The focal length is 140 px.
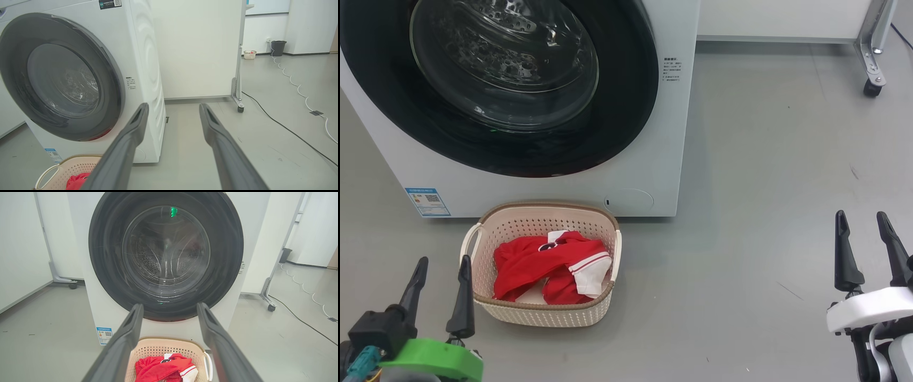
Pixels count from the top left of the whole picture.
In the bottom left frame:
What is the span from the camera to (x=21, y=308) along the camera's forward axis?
633 millimetres

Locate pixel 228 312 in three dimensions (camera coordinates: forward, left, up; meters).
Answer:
(0.468, -0.201, -0.086)

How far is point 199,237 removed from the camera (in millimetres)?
407

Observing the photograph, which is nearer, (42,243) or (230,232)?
(230,232)

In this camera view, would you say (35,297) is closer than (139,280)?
No

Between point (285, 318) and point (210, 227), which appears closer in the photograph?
point (210, 227)

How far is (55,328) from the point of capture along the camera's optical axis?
1.951ft

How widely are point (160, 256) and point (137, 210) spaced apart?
14.7cm

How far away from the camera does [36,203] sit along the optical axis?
0.725 meters

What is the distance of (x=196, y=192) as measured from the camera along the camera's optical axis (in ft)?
1.073

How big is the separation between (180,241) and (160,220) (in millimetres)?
84

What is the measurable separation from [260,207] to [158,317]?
0.425 m

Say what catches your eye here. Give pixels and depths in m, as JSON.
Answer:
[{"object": "door", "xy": [105, 249], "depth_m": 0.396}]

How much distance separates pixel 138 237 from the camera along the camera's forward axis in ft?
1.393

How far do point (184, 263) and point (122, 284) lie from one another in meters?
0.211

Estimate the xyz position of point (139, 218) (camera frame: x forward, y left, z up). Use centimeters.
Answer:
(38.4, 8.1, 18.9)

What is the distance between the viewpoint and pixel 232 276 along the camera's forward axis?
38.2 cm

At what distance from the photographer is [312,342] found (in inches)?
27.35
